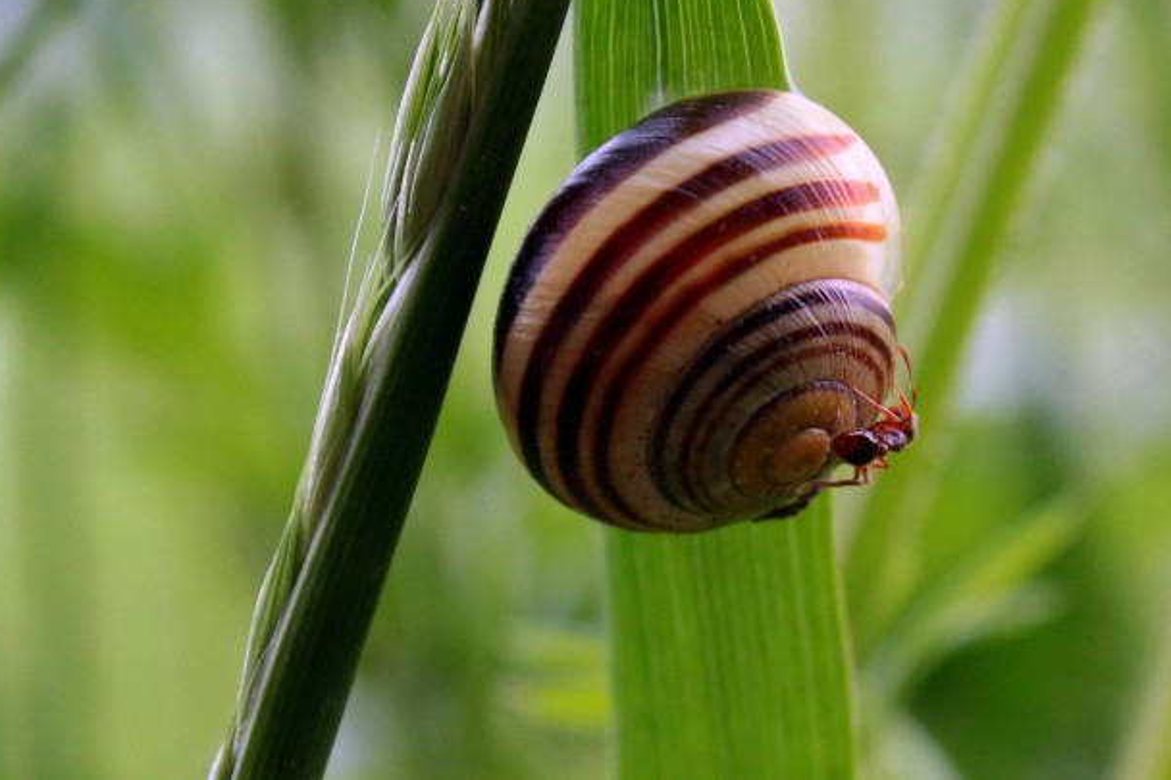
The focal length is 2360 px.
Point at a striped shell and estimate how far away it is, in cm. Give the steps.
Position in the image: (703, 312)
Edge pixels: (576, 509), (831, 116)
Span in pixels = √((831 - 576)² + (509 - 116)²) = 468 px
True span ≈ 2.0 cm
Depth = focal length · true span / span in pixels = 2360 · 2.0 / 468 = 10.1 cm
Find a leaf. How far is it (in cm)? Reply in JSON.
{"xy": [667, 6], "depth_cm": 10.0}
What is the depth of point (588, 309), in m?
0.10
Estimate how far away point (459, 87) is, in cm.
8.3
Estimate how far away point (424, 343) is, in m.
0.08
